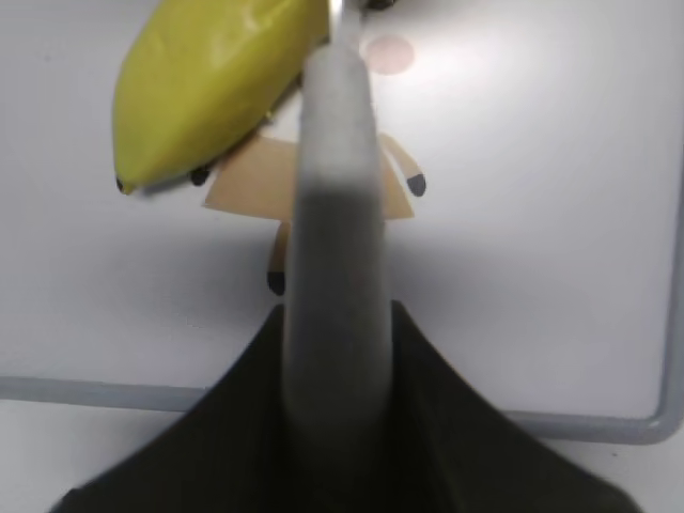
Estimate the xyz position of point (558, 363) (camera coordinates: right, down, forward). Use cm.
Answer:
(6.0, 3.6, 14.8)

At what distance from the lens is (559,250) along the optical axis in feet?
0.472

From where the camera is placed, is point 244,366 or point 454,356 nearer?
point 244,366

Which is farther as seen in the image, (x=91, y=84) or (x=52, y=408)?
(x=52, y=408)

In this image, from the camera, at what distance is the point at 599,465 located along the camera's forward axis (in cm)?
15.8

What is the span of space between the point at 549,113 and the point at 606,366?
0.071 meters

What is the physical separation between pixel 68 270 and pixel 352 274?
10.4 centimetres

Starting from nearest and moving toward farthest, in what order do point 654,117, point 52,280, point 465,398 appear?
point 465,398, point 654,117, point 52,280

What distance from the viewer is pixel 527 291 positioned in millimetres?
146

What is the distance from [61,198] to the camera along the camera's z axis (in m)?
0.155

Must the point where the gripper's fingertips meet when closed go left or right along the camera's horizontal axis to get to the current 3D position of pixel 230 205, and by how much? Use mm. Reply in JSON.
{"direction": "left", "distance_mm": 31}

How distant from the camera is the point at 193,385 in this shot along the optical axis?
0.160 meters

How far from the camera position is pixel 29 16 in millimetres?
148

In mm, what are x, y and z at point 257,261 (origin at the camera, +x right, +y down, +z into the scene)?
(-25, 7, 152)

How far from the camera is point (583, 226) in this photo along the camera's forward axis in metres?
0.142

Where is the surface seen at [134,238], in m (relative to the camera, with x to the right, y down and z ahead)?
(-0.062, 0.001, 0.155)

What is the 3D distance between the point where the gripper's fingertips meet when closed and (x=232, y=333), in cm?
4.8

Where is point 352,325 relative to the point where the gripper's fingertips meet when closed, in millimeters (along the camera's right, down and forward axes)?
(3, -10, -28)

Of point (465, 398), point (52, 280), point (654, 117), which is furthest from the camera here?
point (52, 280)

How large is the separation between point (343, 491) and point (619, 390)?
9.8cm

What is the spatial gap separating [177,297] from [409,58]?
3.74 inches

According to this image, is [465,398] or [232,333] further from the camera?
[232,333]

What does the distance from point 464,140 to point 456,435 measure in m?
0.090

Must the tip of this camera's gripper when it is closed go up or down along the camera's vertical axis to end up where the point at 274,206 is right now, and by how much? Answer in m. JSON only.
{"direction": "up", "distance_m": 0.034}

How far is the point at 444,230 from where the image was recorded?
14.6cm

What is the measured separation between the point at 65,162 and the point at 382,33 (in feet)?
0.320

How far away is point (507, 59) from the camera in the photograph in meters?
0.138
